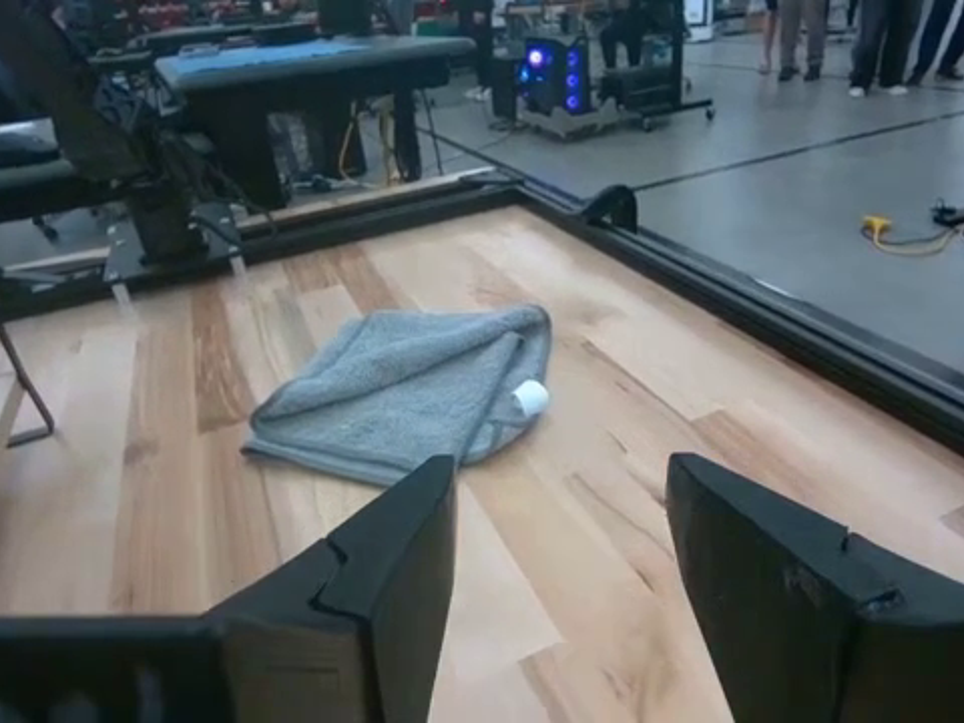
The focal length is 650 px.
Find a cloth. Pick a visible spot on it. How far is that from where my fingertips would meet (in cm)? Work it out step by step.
Where the fingertips would meet: pixel (562, 475), depth ≈ 10.9 cm
Cloth: pixel (398, 400), depth ≈ 40.0 cm
Forward = object depth - fingertip depth = 40.0 - 10.9 = 29.1 cm
Right of the fingertips ≈ -7.2 cm
Down from the fingertips ≈ 0.4 cm
Total distance = √(forward² + right² + down²) = √(29.1² + (-7.2)² + 0.4²) = 30.0 cm
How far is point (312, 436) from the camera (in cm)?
37.5
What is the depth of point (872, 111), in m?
4.30
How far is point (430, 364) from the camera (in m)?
0.43
